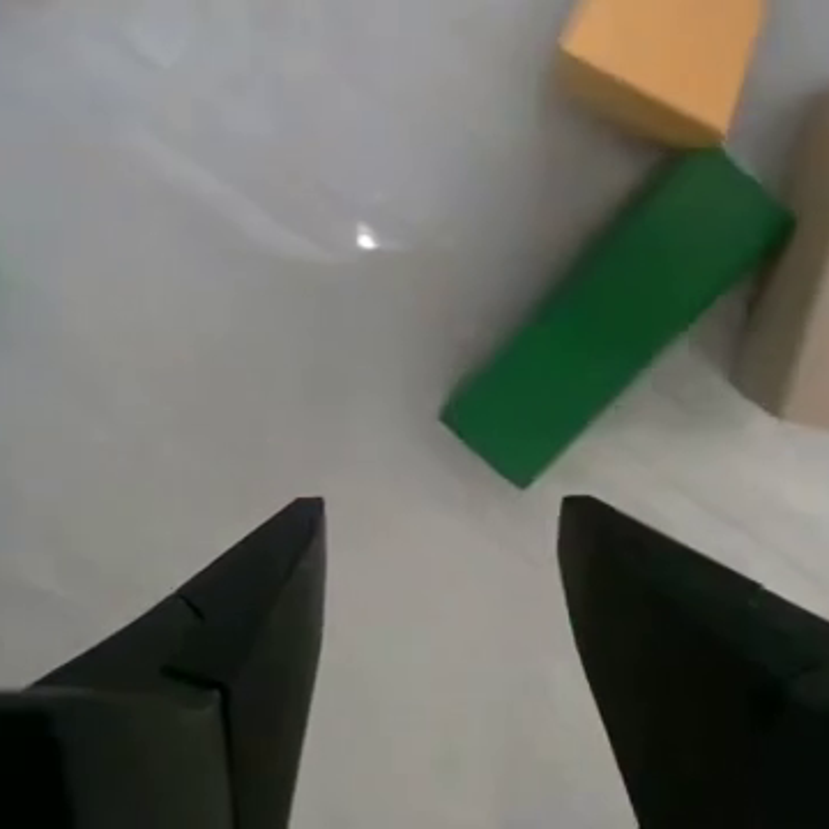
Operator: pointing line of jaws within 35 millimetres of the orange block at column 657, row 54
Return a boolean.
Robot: False
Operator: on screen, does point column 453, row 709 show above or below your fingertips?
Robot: Below
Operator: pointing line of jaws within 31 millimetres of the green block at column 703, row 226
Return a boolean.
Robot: False
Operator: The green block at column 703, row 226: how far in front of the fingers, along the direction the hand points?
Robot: 48 millimetres
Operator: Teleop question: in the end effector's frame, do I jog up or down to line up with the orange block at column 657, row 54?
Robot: Up
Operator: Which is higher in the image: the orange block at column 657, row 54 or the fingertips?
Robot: The orange block at column 657, row 54
